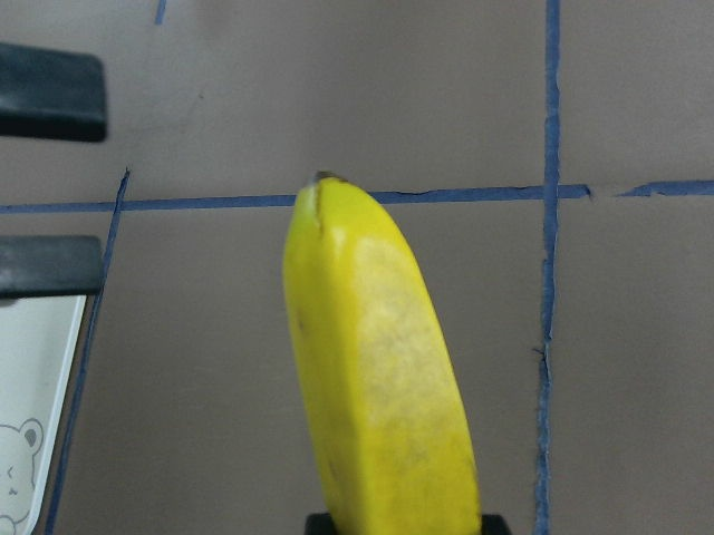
how far behind the spot at pixel (414, 341), depth-wise, is the spot at pixel (549, 294)? by 0.222 m
The spot at pixel (302, 196) is how far from the camera? Close to 0.133 m.
Range to the spot at pixel (103, 224)? 0.512 m from the camera.
